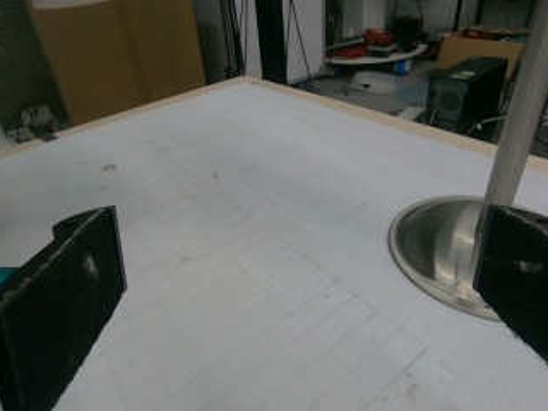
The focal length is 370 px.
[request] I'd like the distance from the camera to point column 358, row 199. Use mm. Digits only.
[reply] 379
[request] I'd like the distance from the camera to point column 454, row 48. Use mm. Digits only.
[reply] 2406
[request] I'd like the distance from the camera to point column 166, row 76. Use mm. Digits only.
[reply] 1952
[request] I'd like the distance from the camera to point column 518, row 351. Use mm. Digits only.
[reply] 228
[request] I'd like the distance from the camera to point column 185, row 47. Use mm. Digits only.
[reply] 1952
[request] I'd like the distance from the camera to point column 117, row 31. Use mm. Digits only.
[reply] 1726
